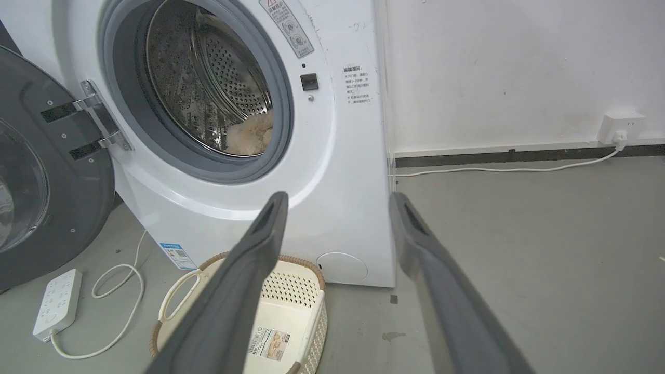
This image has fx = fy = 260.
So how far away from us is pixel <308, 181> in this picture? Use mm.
453 mm.
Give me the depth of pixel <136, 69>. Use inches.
18.2 in.
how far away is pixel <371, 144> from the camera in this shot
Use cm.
36.6 cm.
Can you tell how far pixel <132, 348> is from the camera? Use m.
0.593 m.
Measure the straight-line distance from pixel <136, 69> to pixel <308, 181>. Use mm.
383 mm.
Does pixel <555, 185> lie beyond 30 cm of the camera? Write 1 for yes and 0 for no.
1
